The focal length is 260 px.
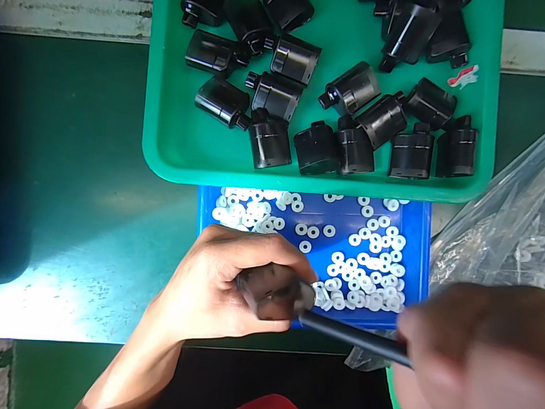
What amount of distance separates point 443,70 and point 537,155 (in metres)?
0.138

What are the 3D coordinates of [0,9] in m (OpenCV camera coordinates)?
(-0.306, -0.219, 0.291)

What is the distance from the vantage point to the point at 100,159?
0.303m

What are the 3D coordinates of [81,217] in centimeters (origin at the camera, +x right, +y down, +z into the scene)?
(-22.3, 1.5, 30.2)

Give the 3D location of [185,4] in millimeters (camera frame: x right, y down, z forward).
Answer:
(-85, -196, 253)

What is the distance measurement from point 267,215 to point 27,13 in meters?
0.357

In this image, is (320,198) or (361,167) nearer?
(361,167)

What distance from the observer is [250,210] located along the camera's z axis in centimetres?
28.8

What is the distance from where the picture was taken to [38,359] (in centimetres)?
106.7

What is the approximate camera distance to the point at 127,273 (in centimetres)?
29.9

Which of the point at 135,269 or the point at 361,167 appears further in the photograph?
the point at 135,269

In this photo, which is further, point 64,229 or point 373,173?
point 64,229

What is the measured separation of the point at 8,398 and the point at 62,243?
4.278 ft

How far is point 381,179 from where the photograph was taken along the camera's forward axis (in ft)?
0.883

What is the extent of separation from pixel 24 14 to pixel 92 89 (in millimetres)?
112

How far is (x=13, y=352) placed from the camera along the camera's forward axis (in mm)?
1025

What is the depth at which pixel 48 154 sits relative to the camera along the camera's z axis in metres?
0.299

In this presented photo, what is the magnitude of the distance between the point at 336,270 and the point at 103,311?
10.67 inches

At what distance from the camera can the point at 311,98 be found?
27.0cm

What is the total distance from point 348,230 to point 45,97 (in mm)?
376

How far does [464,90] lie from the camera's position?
0.263m
